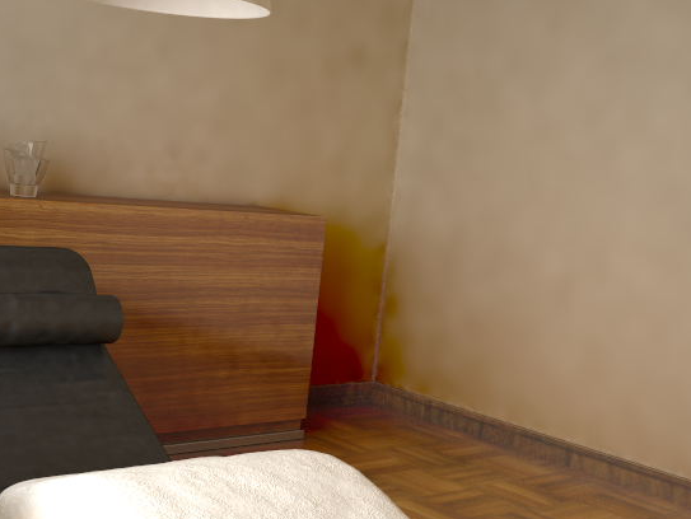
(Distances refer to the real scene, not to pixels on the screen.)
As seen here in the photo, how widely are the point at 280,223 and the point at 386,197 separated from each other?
1.08 meters

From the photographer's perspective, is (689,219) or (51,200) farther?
(689,219)

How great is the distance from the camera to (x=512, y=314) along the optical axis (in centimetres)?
478

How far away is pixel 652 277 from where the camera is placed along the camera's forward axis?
169 inches

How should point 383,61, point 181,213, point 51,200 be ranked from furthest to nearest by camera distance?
point 383,61
point 181,213
point 51,200

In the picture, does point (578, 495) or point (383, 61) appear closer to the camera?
point (578, 495)

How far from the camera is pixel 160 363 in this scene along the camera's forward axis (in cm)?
404

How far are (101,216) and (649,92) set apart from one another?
6.95ft

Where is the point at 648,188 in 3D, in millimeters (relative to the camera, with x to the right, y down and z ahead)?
(1165, -272, 4298)

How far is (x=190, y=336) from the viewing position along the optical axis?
162 inches

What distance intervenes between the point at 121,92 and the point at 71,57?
0.24 meters

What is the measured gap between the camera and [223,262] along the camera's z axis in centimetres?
416

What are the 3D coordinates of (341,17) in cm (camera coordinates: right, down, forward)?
(-2, -108, 496)

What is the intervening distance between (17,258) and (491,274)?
2.38 meters

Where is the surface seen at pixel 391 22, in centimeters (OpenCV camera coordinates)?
(21, -110, 516)

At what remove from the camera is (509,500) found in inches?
158

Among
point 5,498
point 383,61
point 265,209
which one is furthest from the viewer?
point 383,61

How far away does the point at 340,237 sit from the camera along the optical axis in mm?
5132

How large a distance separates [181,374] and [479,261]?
1.49 m

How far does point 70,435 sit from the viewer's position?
2.75m

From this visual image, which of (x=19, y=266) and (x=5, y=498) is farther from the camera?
(x=19, y=266)

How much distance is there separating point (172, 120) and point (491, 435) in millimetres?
1893

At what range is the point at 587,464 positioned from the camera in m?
4.49
